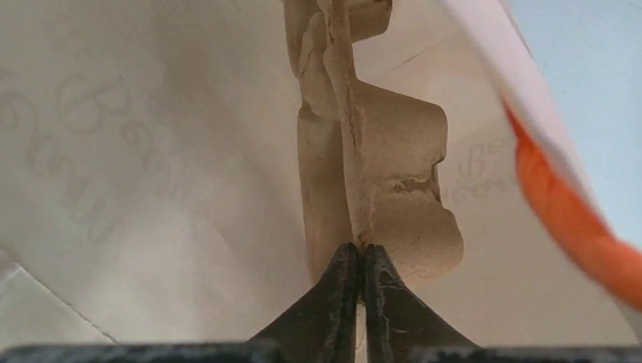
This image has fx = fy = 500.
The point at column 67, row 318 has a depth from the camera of 12.9 inches.
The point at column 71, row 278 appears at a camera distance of 12.9 inches.
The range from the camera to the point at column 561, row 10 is 14.6 inches.
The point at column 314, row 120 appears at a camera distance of 6.9 inches.
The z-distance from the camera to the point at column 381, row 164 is 6.5 inches.
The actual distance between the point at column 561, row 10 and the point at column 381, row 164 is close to 11.6 inches.
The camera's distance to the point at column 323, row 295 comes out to 4.0 inches.
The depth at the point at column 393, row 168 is 6.6 inches.
